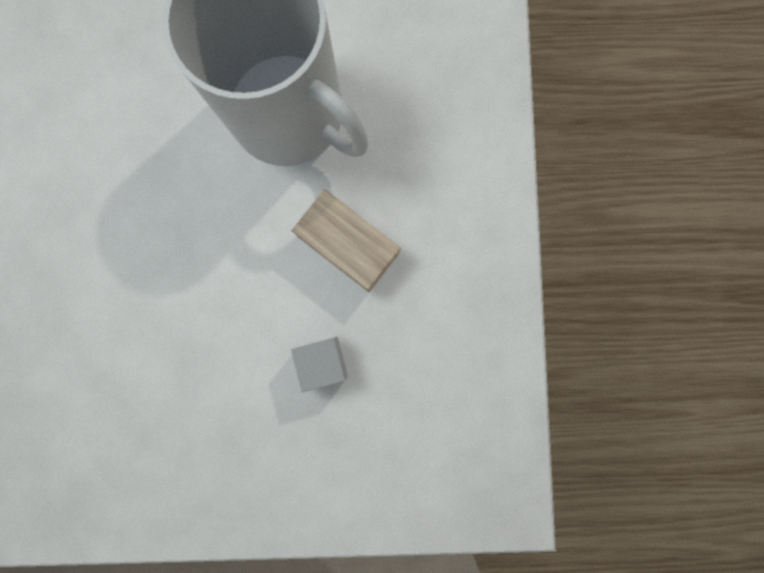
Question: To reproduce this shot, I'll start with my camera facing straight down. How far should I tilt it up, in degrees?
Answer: 4

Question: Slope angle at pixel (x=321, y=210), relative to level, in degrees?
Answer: 0

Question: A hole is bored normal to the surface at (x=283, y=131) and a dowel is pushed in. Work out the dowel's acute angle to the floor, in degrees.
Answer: 0

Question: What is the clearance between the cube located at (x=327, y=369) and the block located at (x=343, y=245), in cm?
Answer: 3.8

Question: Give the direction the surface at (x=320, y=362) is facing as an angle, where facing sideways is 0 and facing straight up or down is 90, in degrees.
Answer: 90

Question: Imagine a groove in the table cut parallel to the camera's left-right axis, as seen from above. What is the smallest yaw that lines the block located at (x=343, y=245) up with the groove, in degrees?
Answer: 38

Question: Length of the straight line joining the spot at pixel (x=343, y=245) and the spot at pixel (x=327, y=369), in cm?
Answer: 8.3

